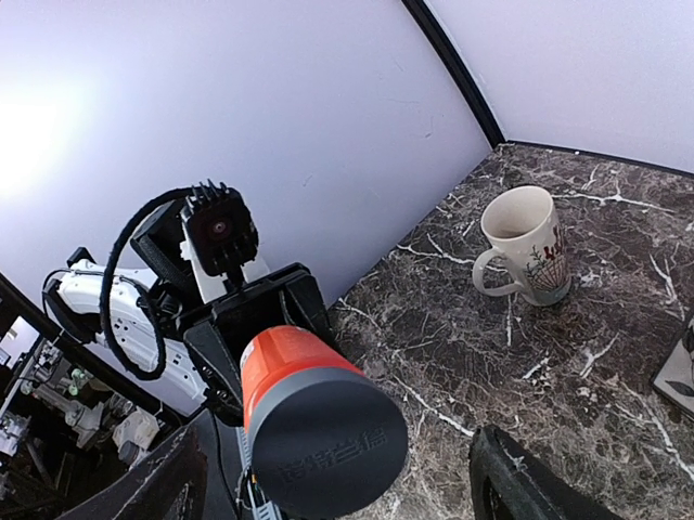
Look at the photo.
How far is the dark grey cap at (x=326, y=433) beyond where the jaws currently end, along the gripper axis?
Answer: ~8 millimetres
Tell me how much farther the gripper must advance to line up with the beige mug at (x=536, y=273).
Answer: ~289 millimetres
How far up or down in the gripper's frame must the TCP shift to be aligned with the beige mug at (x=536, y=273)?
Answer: 96 millimetres down
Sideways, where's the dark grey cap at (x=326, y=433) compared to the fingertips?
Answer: 3 millimetres left
